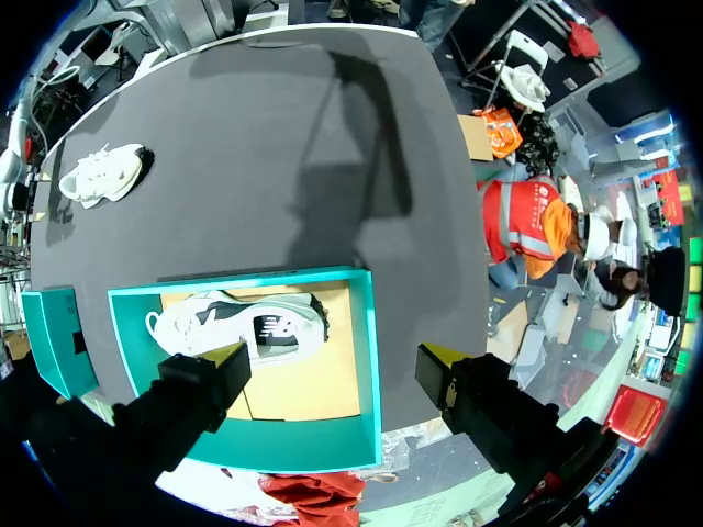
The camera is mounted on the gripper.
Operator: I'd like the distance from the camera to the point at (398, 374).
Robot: 0.39 metres
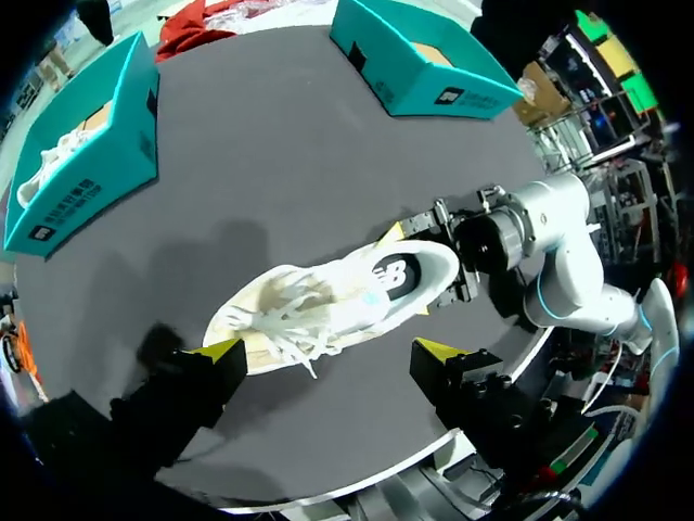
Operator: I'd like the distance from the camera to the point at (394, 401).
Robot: 0.30 metres
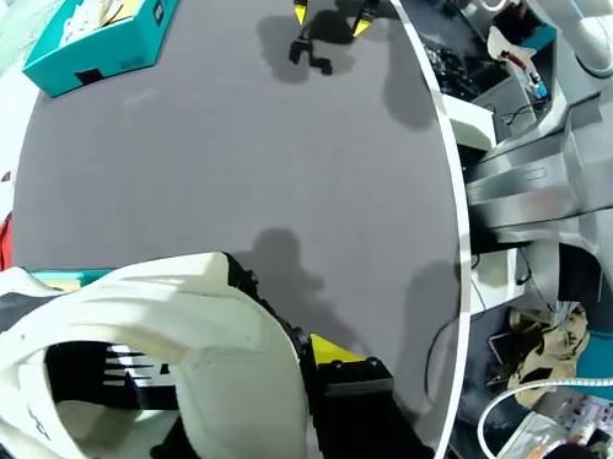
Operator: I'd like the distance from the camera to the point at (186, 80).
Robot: 0.39 metres
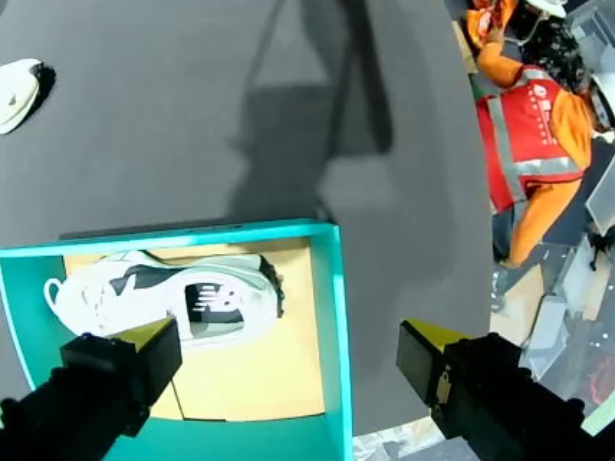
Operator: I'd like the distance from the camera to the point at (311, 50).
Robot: 0.36 metres
